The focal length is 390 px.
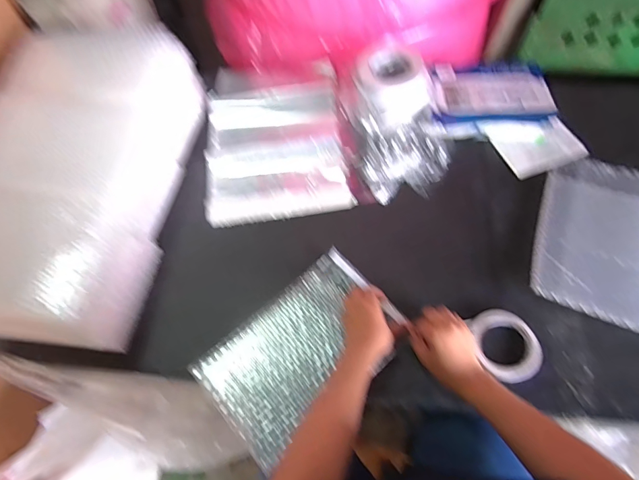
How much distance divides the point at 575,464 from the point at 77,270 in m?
0.638

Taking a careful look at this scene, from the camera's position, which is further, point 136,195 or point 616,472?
point 136,195

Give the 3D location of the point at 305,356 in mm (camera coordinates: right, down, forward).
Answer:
(-21, 180, 582)

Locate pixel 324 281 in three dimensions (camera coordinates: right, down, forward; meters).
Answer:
(0.008, 0.072, 0.650)

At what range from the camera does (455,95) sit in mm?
799

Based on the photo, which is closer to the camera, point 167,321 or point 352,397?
point 352,397

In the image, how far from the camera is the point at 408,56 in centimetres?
76.2

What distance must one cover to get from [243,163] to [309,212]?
0.584 ft

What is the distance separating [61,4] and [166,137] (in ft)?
1.367

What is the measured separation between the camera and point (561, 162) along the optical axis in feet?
2.448

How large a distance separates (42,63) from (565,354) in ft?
3.403

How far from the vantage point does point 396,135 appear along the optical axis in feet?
2.343

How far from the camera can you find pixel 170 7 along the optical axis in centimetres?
155.4

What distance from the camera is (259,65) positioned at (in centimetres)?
91.4

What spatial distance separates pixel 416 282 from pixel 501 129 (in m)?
0.356

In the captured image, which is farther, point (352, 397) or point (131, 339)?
point (131, 339)

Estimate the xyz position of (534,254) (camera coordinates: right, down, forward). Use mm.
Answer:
(353, 26, 639)

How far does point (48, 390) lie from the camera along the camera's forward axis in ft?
2.225

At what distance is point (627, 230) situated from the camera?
0.663 metres

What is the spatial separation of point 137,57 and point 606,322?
2.948ft

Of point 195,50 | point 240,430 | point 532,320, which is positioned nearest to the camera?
point 240,430

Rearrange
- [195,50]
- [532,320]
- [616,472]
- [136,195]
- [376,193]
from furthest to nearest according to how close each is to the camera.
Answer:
[195,50] → [376,193] → [136,195] → [532,320] → [616,472]

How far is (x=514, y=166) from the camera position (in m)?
0.758
